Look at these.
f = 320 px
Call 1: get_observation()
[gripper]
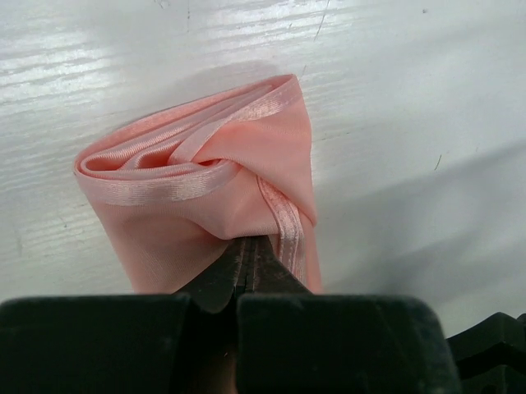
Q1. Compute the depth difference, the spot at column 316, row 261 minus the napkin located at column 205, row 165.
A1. 0.051 m

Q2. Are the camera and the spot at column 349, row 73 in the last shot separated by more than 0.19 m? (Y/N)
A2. N

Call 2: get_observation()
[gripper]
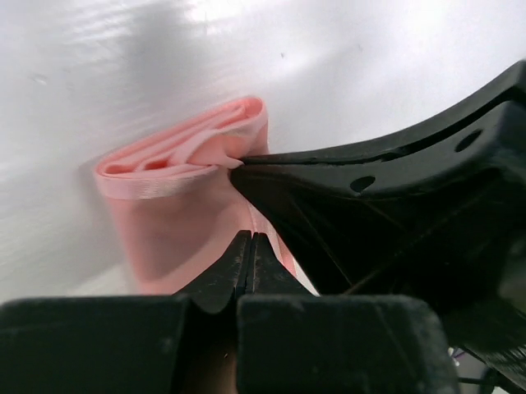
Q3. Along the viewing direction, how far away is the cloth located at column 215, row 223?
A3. 0.158 m

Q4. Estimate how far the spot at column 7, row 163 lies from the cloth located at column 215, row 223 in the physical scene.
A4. 0.085 m

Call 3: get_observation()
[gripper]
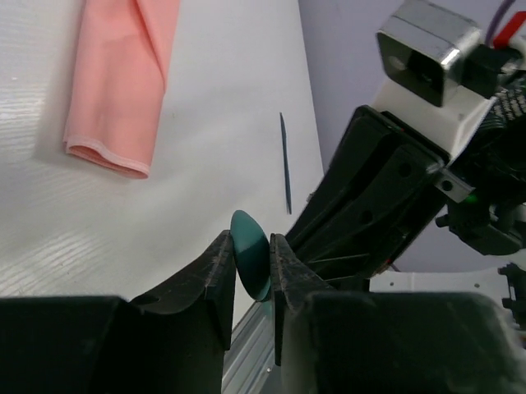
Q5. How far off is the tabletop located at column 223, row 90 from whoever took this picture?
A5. 0.432 m

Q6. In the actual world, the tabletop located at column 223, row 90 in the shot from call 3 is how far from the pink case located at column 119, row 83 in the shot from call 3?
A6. 0.186 m

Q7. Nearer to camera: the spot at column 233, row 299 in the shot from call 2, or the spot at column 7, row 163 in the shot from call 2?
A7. The spot at column 233, row 299 in the shot from call 2

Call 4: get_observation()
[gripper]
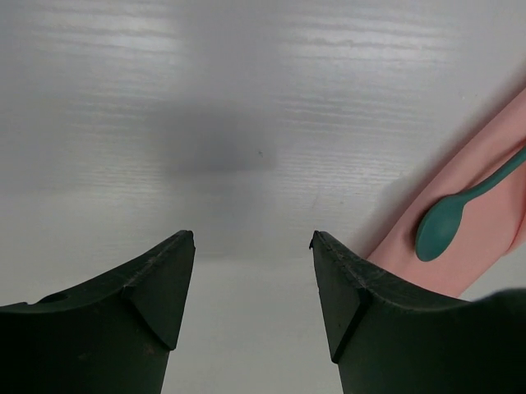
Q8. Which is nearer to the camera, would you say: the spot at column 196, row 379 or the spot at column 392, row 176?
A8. The spot at column 392, row 176

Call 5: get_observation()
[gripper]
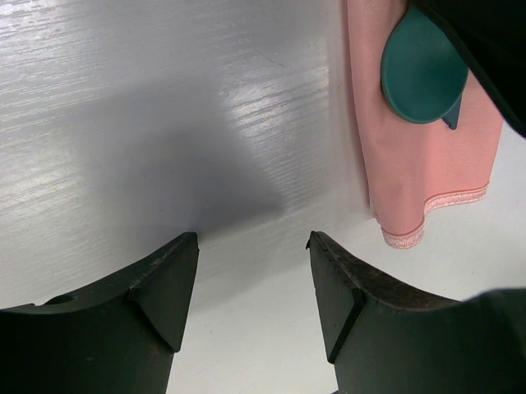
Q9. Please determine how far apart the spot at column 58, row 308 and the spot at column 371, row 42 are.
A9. 0.131 m

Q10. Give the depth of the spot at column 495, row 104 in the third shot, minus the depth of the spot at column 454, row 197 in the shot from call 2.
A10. 0.109 m

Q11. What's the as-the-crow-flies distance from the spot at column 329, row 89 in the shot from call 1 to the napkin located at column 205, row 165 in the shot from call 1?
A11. 0.065 m

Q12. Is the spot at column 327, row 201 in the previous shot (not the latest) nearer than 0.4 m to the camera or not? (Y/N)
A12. Y

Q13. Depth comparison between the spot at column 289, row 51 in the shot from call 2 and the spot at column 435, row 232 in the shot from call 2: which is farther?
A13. The spot at column 289, row 51 in the shot from call 2

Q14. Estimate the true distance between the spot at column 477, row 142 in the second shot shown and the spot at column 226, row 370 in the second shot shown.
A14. 0.079 m

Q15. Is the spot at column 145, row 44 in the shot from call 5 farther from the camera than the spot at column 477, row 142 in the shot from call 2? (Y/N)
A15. Y

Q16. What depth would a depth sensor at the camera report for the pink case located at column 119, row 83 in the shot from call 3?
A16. 0.265 m

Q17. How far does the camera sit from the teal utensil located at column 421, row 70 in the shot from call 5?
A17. 0.132 m

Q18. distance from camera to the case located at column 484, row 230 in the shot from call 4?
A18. 0.219 m

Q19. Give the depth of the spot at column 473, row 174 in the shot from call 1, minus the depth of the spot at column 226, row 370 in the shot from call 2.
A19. 0.125 m

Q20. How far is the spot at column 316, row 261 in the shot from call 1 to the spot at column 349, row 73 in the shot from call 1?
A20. 0.096 m

